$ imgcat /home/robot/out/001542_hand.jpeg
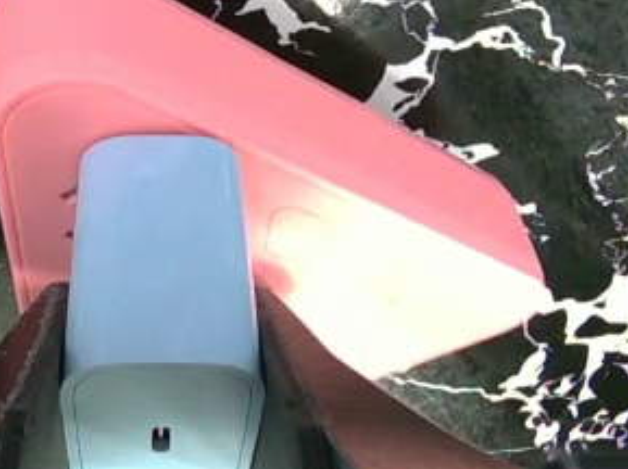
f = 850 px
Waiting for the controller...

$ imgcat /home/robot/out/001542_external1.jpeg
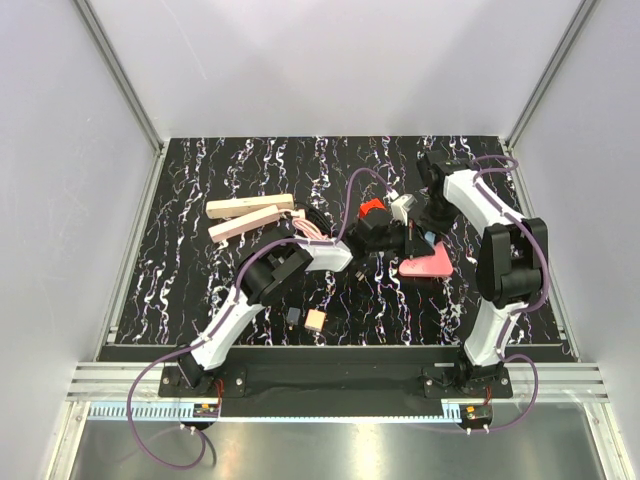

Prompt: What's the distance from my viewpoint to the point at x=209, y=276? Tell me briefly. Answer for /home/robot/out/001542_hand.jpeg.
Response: 12.2 cm.

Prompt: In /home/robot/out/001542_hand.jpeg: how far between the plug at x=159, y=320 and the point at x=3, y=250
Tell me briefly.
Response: Best guess: 11.8 cm.

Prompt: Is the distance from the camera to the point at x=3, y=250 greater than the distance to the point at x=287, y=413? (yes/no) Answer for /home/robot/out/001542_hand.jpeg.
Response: Yes.

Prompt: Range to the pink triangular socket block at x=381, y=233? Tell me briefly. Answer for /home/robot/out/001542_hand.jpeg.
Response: That's 16.4 cm.

